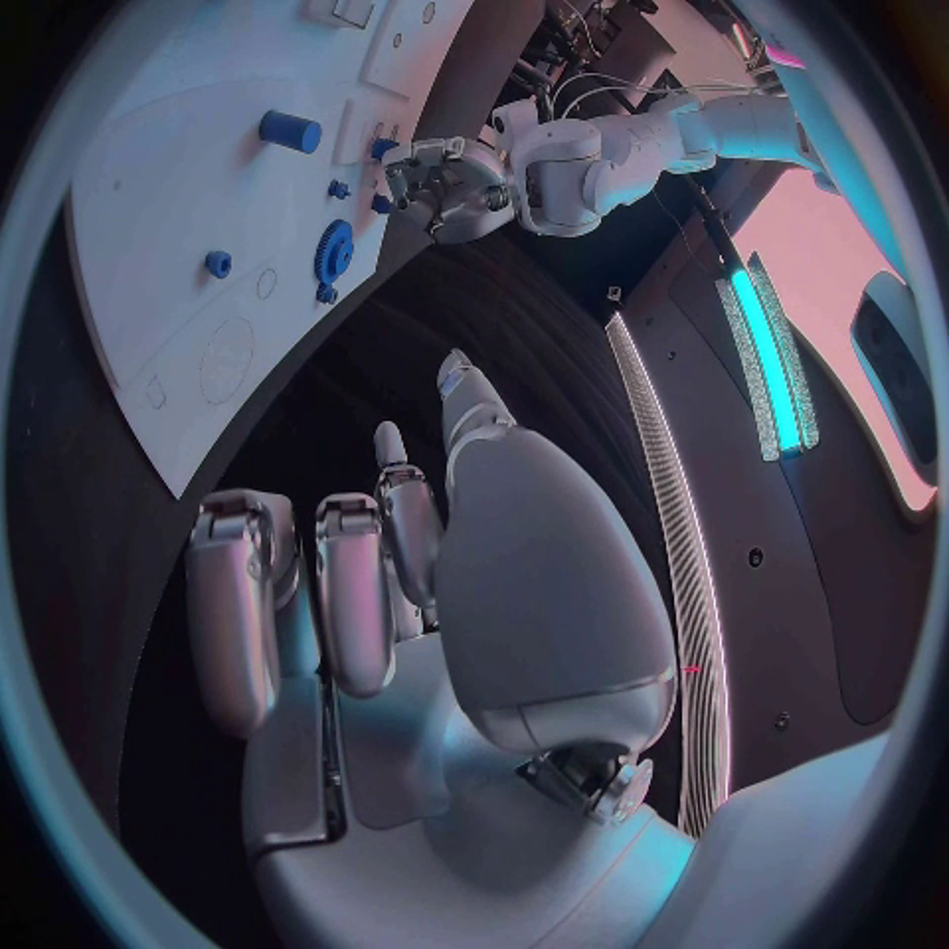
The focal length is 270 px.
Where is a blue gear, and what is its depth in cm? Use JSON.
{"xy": [335, 252], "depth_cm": 22.1}
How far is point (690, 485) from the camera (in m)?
1.291
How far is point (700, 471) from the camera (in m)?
1.257
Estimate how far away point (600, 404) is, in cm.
154.8
